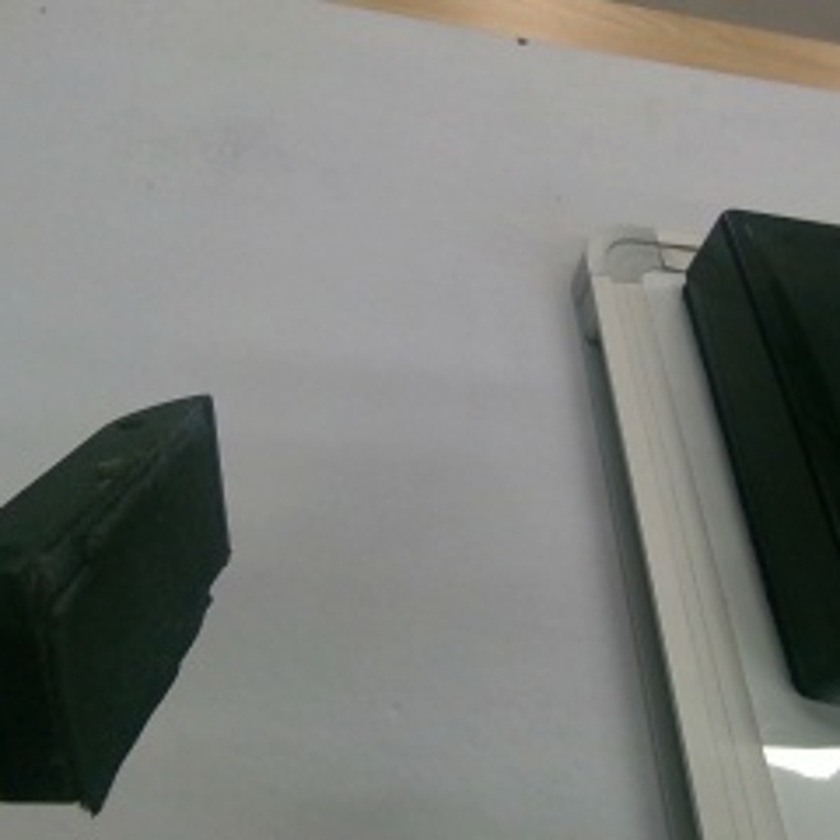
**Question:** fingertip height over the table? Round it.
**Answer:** The tips are 7 centimeters up.

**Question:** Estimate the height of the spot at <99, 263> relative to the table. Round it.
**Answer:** It's 0 centimeters up.

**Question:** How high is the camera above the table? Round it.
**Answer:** It's 15 centimeters up.

